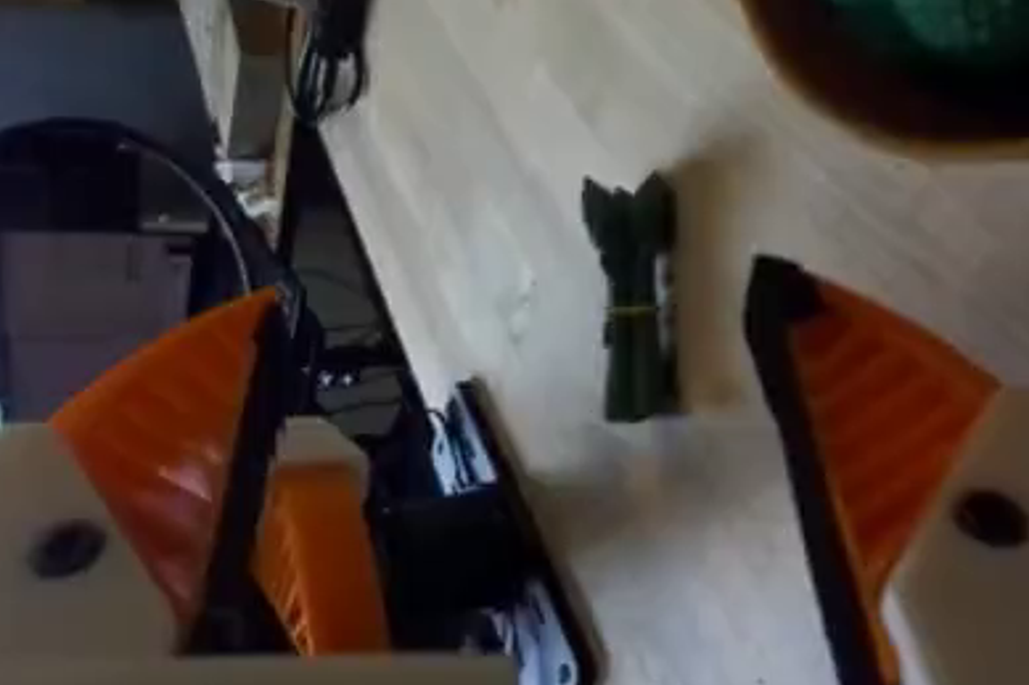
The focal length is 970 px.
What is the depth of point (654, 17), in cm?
41.9
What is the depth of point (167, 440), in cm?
16.0
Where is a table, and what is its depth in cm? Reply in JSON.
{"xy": [514, 62], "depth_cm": 54.9}
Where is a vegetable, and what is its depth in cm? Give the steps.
Position in the image: (633, 297)
Opposite edges: (629, 192), (632, 422)
Size in pixels = √((632 - 629)² + (422 - 192)²) = 230 px
Real size ≈ 9.7 cm
Depth = focal length × real size / size in pixels = 970 × 9.7 / 230 = 40.9 cm
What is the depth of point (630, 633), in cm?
43.1
